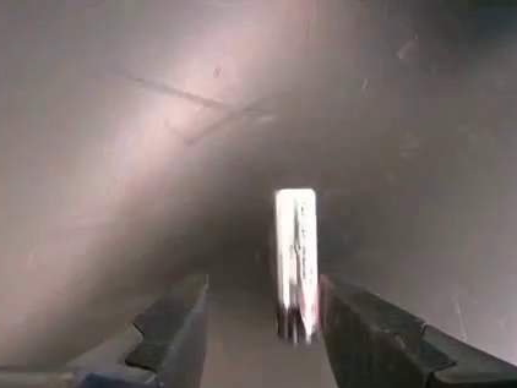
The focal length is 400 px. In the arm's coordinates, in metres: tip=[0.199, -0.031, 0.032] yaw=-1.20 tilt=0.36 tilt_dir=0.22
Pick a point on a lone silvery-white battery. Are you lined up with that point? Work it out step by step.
Lone silvery-white battery: at (297, 262)
Where the gripper would land: (251, 279)
Error right in the picture: about 0.014 m
Error up in the picture: about 0.006 m
Picture right, in the arm's axes = (cos(yaw), sin(yaw)) = (cos(-1.20), sin(-1.20)) = (0.362, -0.932)
Picture up, in the arm's axes = (-sin(yaw), cos(yaw)) = (0.932, 0.362)
Move = error right * picture right + error up * picture up = 0.014 * (0.362, -0.932) + 0.006 * (0.932, 0.362) = (0.011, -0.011) m
New position = tip + move = (0.199, -0.031) + (0.011, -0.011) = (0.210, -0.042) m
Length of the move = sqrt(0.011^2 + (-0.011)^2) = 0.016 m
Lined up (within 0.02 m)? 0.016 < 0.02, so yes
